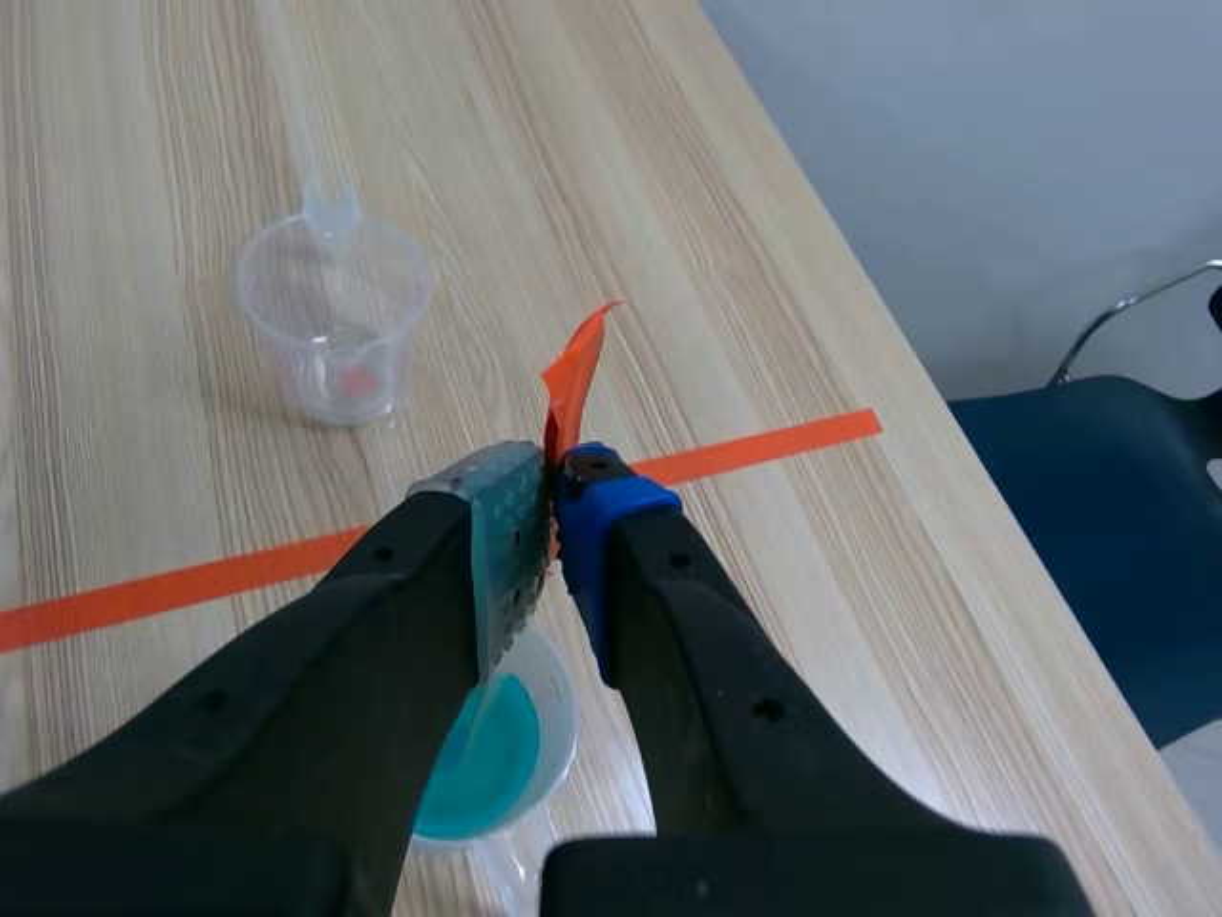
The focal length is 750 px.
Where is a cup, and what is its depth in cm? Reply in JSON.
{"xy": [333, 285], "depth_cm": 46.8}
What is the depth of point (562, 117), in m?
0.584
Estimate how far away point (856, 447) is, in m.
0.500
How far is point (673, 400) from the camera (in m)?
0.487
